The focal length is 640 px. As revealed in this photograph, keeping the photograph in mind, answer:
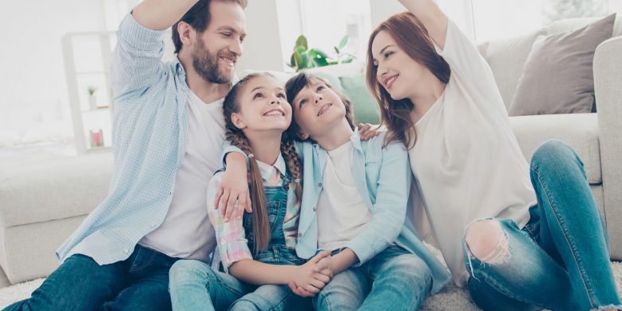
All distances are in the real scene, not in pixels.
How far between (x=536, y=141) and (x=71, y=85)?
551 centimetres

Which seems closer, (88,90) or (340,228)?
(340,228)

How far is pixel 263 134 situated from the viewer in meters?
1.55

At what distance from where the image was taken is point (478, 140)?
1.42m

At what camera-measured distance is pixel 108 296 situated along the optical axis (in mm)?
1453

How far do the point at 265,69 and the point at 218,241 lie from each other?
393cm

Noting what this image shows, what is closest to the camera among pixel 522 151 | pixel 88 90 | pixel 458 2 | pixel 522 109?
pixel 522 151

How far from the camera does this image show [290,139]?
1.62 metres

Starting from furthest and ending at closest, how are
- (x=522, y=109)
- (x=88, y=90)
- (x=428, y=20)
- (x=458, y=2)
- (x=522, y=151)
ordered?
(x=88, y=90) → (x=458, y=2) → (x=522, y=109) → (x=522, y=151) → (x=428, y=20)

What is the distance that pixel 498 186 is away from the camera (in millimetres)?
1401

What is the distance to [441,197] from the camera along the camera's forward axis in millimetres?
1487

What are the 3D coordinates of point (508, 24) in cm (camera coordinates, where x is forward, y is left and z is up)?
(372, -115, 76)

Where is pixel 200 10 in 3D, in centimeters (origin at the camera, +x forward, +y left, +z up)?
(161, 28, 37)

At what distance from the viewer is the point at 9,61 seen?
8953mm

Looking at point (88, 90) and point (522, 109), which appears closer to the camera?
point (522, 109)

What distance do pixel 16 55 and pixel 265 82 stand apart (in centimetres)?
858

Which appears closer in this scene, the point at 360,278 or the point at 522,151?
the point at 360,278

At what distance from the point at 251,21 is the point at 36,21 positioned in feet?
17.3

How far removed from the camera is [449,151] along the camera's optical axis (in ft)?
4.74

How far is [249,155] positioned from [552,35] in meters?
1.51

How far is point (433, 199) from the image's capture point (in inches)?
59.3

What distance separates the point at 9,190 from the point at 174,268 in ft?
3.96

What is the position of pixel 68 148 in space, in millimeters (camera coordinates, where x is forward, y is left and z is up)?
(8876, 3406, 101)
